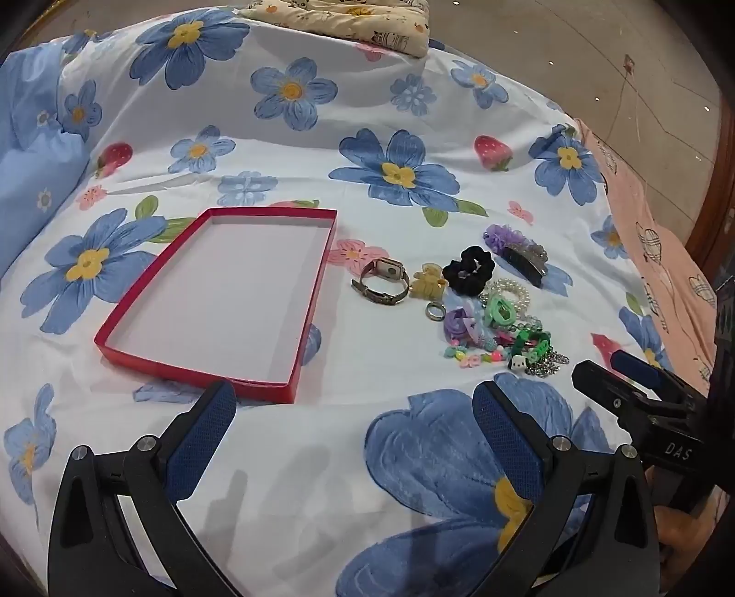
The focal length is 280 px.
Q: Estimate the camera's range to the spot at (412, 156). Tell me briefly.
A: The distance from the camera to the spot at (412, 156) is 58.1 cm.
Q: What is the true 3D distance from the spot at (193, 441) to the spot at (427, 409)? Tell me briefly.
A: The spot at (193, 441) and the spot at (427, 409) sit about 15.4 cm from each other.
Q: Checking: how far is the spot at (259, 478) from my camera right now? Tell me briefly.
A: Seen from the camera, the spot at (259, 478) lies at a depth of 13.9 cm.
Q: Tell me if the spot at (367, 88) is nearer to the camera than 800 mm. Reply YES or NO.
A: YES
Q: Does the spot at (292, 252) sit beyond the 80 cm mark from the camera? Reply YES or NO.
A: NO
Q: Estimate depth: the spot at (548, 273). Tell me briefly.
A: The depth of the spot at (548, 273) is 40.5 cm.
